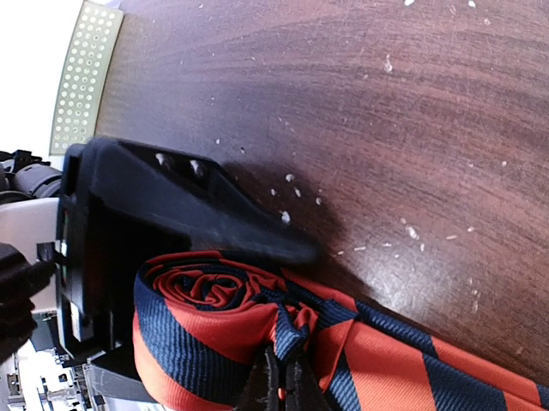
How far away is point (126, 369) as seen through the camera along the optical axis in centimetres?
9.6

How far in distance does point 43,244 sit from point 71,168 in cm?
4.7

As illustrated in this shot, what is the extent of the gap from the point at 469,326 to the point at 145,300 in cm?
9.5

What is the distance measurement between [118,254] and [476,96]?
0.134 m

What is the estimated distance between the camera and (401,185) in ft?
0.262

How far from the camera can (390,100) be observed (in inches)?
3.20

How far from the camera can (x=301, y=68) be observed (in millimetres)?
107

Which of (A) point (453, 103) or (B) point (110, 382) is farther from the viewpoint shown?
(B) point (110, 382)

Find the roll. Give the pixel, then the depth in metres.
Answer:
(205,317), 0.076 metres

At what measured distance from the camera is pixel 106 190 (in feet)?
0.281

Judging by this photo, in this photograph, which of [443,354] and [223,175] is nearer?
[443,354]

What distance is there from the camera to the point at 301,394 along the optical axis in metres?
0.063

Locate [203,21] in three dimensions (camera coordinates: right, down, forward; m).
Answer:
(-0.051, -0.124, 0.167)

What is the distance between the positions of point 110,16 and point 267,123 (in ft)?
1.548

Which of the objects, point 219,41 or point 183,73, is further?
point 183,73

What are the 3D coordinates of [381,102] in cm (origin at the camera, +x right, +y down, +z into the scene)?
(3.2, -3.2, 8.4)

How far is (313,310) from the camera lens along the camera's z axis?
9.1 cm

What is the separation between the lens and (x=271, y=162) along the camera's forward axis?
11.7cm
